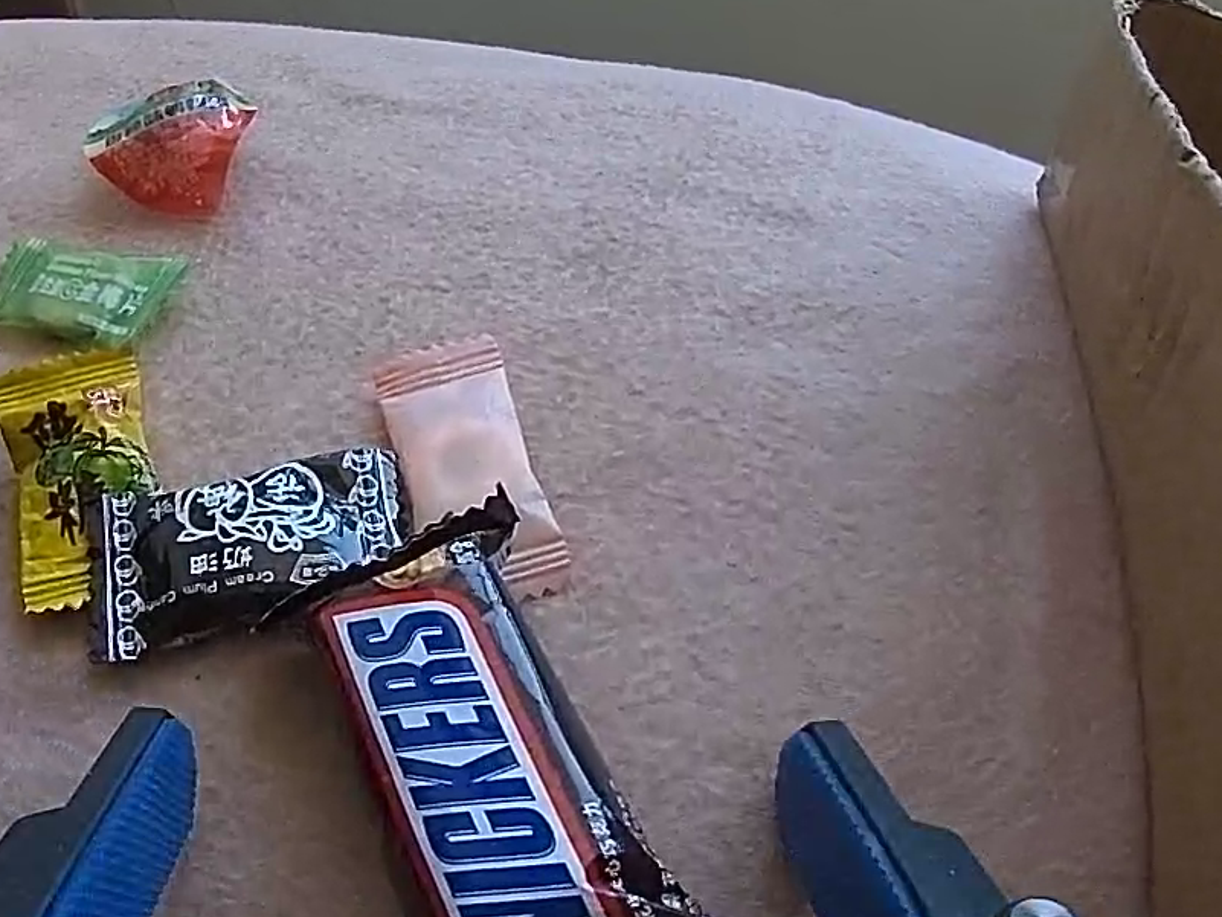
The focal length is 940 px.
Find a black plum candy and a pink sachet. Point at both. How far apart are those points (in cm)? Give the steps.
Black plum candy: pixel (250, 550), depth ≈ 13.4 cm
Pink sachet: pixel (472, 450), depth ≈ 15.0 cm
Offset across the image ≈ 3.5 cm
Depth offset = 15.0 - 13.4 = 1.6 cm
Total distance = √(offset across the image² + depth offset²) = √(3.5² + 1.6²) = 3.8 cm
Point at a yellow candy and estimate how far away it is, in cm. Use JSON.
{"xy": [67, 481], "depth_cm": 14.2}
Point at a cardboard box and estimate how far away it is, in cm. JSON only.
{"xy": [1219, 374], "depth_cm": 10.1}
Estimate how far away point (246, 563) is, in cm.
13.3
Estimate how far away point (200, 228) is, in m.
0.191
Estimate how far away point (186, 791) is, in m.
0.116
